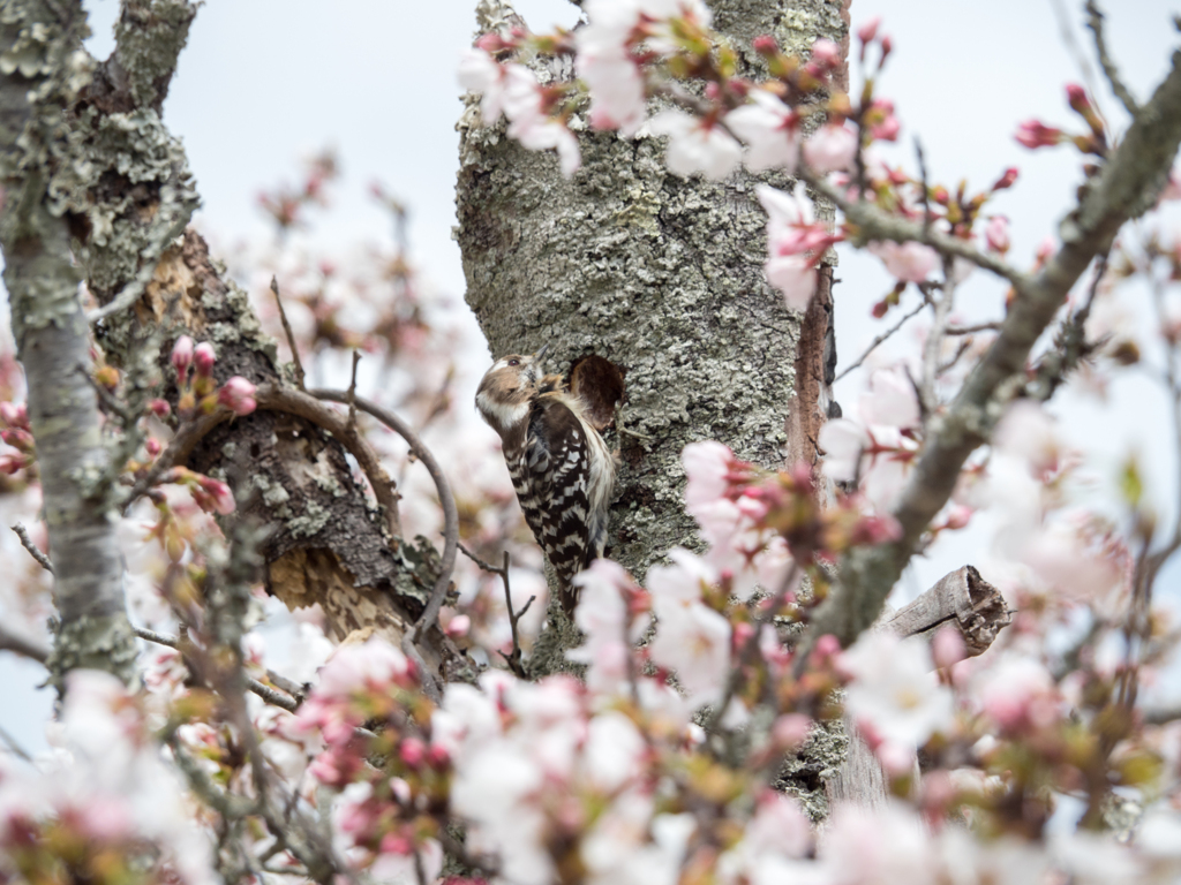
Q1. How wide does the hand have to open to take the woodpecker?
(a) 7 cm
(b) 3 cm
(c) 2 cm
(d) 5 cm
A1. d

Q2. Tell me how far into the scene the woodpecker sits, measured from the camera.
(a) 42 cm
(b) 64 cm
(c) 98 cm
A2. b

